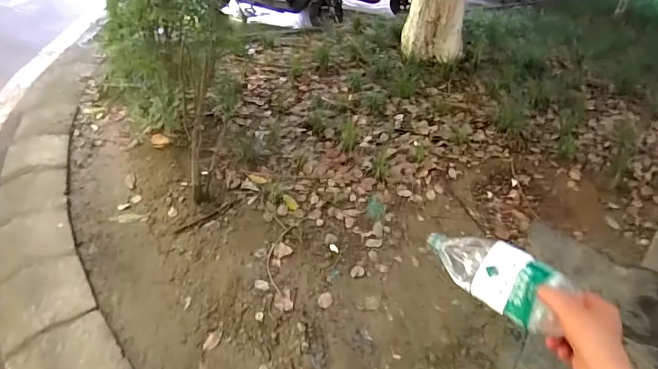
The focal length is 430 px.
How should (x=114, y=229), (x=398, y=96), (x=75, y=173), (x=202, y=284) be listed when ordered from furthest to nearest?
(x=398, y=96)
(x=75, y=173)
(x=114, y=229)
(x=202, y=284)

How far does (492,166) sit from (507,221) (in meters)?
0.415

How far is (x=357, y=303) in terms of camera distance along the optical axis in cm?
162.0

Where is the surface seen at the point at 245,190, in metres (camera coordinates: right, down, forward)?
(-0.393, 0.026, 2.065)

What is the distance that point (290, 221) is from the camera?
6.319 feet

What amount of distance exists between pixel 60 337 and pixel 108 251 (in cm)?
39.1

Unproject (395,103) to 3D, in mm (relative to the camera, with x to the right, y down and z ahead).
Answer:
(432, -525, 2779)

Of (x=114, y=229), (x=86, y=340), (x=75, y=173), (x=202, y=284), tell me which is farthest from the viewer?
(x=75, y=173)

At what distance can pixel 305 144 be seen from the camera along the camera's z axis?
2.386 meters

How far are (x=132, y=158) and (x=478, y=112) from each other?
81.35 inches

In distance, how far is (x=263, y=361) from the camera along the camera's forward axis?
4.701 feet

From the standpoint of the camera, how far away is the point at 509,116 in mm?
2483

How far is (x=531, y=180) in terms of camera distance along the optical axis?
7.353 ft

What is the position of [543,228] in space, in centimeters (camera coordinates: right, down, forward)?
(94.2, 19.1, 187.3)

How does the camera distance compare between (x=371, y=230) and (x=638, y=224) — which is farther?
(x=638, y=224)

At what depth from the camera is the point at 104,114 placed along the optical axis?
254.4 cm

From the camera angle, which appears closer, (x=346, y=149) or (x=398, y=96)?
(x=346, y=149)

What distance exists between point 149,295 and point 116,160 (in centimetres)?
94.6

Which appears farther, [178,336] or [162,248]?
[162,248]

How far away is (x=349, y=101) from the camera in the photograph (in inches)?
105.66

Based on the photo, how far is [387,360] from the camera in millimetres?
1466

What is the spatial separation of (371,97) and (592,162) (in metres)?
1.302

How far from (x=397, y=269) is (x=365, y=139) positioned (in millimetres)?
959
